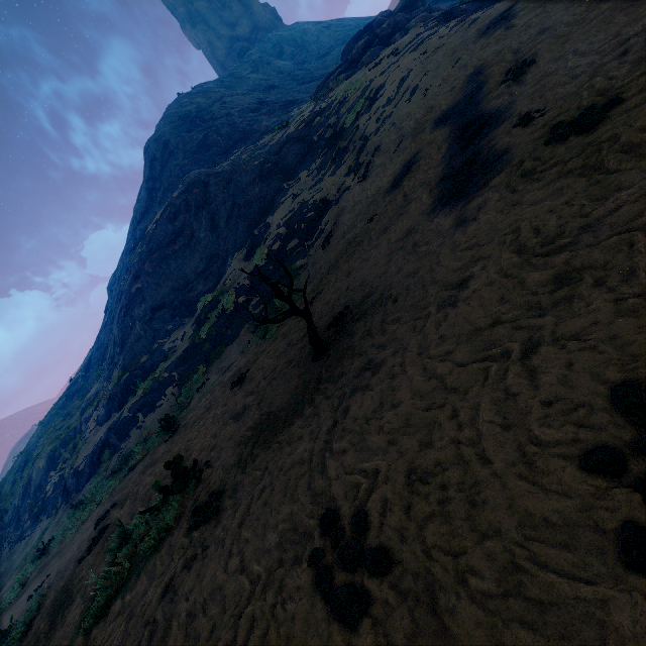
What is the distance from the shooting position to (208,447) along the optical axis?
681cm

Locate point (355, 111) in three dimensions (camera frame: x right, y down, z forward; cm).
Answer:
(155, -998, 1524)

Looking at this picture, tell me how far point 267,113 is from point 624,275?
1475 inches

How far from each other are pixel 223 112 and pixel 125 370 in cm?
2944

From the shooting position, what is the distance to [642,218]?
2428mm

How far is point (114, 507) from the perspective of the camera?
974 centimetres

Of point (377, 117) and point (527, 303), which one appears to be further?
point (377, 117)

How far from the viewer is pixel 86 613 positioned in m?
4.85

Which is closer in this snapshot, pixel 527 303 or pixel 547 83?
pixel 527 303

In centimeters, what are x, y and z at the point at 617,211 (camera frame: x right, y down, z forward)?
(247, -93, 271)

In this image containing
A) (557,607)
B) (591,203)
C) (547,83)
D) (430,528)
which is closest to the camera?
(557,607)

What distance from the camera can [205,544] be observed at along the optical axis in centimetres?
396

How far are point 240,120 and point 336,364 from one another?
1421 inches

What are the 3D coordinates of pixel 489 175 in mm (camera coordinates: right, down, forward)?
(2779, -2475, 5406)

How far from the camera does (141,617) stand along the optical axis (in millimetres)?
3830

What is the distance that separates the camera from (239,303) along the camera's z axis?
15.7m

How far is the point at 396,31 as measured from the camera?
25141mm

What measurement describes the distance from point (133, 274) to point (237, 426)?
77.9ft

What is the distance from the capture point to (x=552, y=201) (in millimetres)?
3594

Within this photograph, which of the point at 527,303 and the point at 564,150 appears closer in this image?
the point at 527,303

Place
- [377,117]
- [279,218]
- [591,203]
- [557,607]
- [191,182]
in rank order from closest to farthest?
[557,607], [591,203], [377,117], [279,218], [191,182]

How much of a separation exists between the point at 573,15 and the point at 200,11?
9107cm

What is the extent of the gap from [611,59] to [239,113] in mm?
36754
